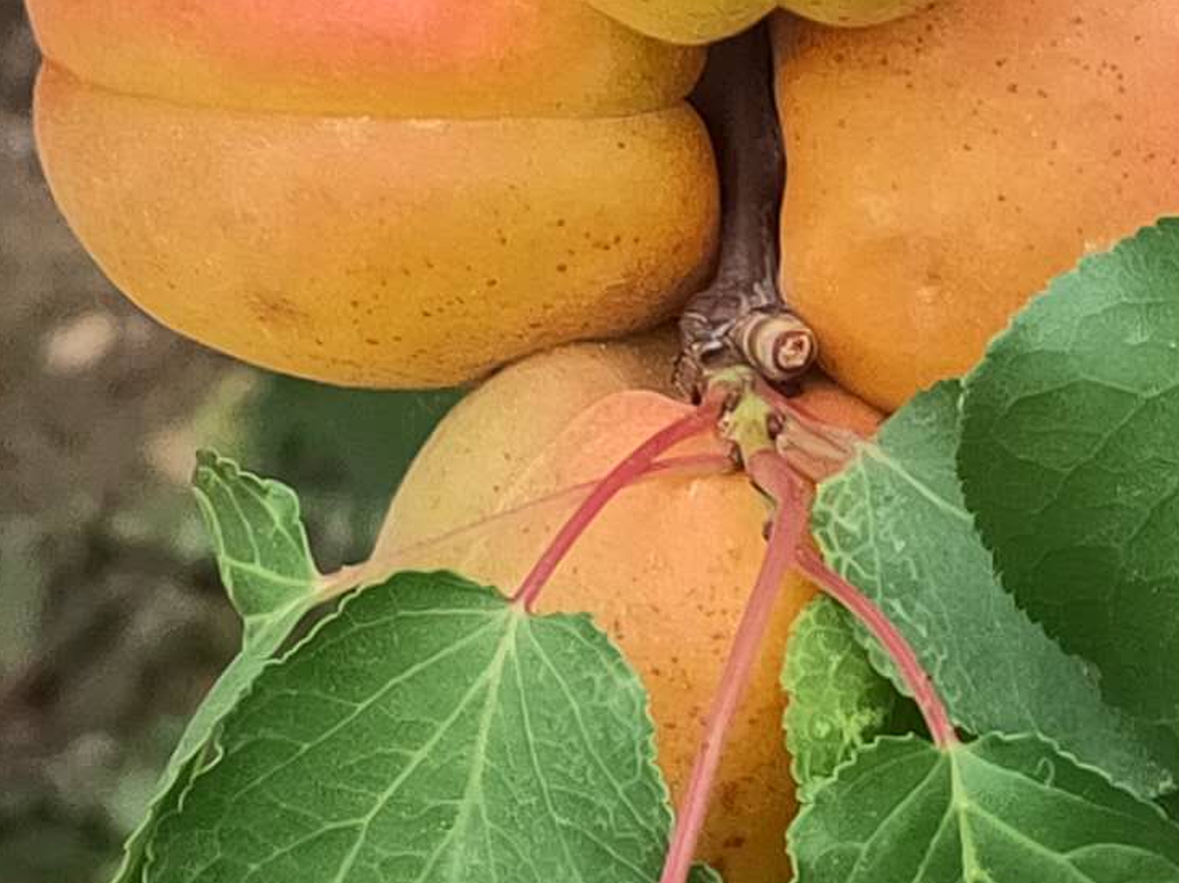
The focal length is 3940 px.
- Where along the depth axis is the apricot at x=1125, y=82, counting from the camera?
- Roughly 0.274 m
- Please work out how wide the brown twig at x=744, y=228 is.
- Roughly 0.004 m
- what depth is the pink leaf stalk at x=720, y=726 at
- Roughly 0.260 m
